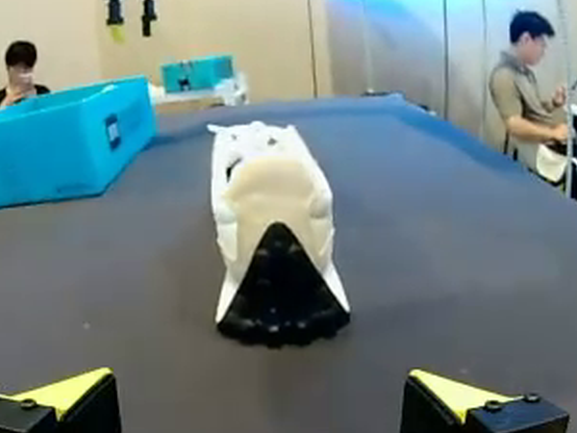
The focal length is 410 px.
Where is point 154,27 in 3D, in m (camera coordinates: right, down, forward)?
(-0.866, -1.253, 2.382)

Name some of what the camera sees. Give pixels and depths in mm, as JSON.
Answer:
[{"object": "sneaker", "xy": [268, 224], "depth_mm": 239}]

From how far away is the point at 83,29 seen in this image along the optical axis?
7.910ft

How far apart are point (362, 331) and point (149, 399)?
0.486 ft

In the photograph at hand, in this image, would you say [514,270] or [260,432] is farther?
[514,270]

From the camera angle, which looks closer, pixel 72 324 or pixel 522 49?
pixel 72 324

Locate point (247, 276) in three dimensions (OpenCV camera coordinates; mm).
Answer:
(-25, 37, 247)

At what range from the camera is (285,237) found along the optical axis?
23.5 centimetres

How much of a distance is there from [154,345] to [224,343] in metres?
0.05

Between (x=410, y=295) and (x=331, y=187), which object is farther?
(x=331, y=187)

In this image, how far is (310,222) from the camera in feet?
0.81

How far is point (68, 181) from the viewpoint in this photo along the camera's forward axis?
531 mm

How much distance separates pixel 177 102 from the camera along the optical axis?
2182 mm

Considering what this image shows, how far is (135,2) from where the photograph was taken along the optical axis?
233.6cm

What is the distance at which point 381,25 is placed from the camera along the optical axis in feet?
7.02

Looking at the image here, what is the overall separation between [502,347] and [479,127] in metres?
2.38

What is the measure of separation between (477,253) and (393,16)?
216.6 cm

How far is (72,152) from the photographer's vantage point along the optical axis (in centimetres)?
51.5
